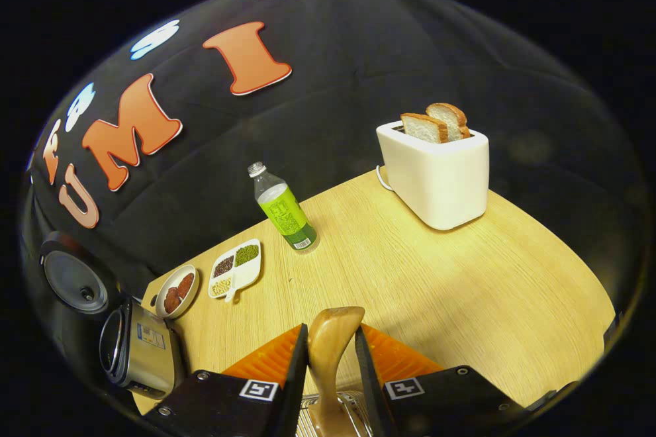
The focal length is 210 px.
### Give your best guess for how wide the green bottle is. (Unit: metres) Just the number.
0.06

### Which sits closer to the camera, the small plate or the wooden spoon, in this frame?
wooden spoon

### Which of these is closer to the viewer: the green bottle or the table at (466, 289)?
table

